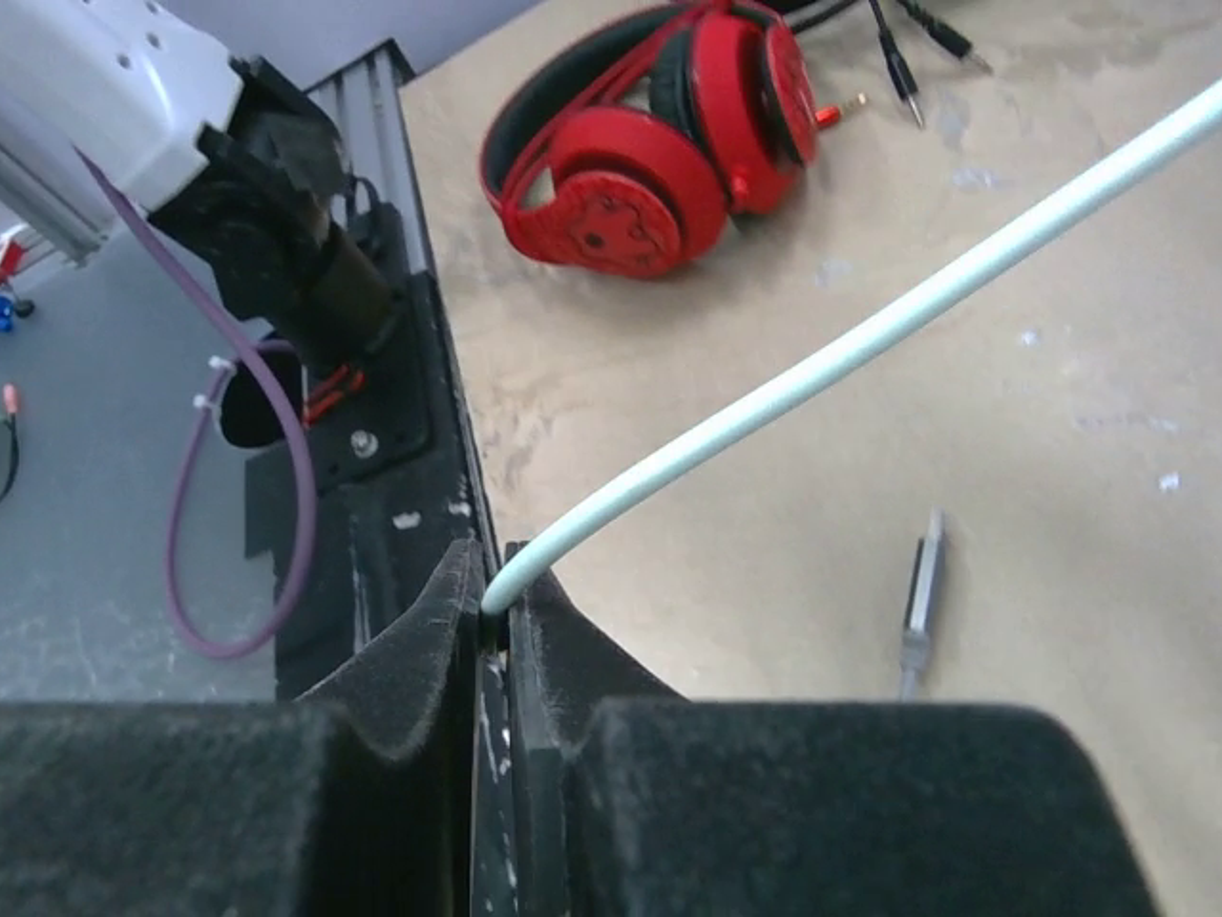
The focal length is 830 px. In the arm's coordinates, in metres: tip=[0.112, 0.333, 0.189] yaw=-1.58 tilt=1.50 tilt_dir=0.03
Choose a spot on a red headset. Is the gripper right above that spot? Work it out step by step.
Red headset: at (663, 170)
Where the gripper would land: (731, 779)
Gap right in the image: about 0.025 m (measured parallel to the ground, though from here the point appears left of the landing spot)
Gap up in the image: about 0.223 m
Image right, in the arm's axes = (cos(yaw), sin(yaw)) = (cos(-1.58), sin(-1.58)) = (-0.009, -1.000)
Image up, in the arm's axes = (-sin(yaw), cos(yaw)) = (1.000, -0.009)
Move = gap right * image right + gap up * image up = 0.025 * (-0.009, -1.000) + 0.223 * (1.000, -0.009) = (0.223, -0.027) m
Target = tip + move = (0.112, 0.333) + (0.223, -0.027) = (0.335, 0.306) m
Distance to move = sqrt(0.223^2 + (-0.027)^2) = 0.225 m
Lined up (within 0.02 m)? 0.225 >= 0.02, so no
